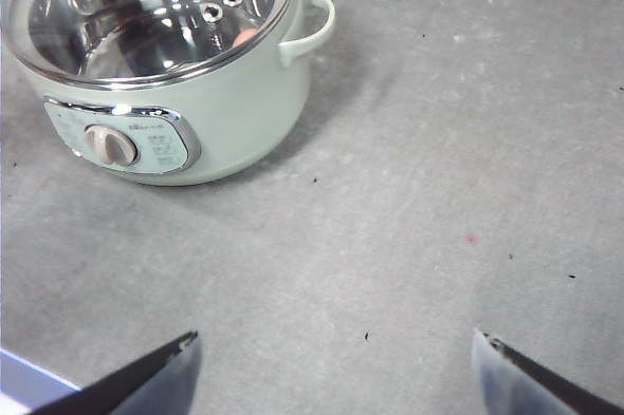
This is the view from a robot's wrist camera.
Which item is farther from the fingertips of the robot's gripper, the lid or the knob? the lid
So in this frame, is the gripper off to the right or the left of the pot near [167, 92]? right
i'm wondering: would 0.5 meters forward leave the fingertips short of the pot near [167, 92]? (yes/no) no
